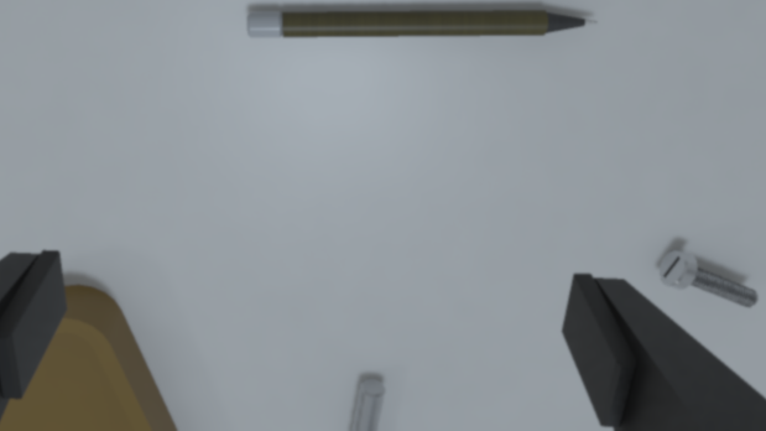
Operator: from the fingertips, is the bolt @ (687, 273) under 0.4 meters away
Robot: yes
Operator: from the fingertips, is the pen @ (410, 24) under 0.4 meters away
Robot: yes
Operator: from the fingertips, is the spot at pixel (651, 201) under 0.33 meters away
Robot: yes
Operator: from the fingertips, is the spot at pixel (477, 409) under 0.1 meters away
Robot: no
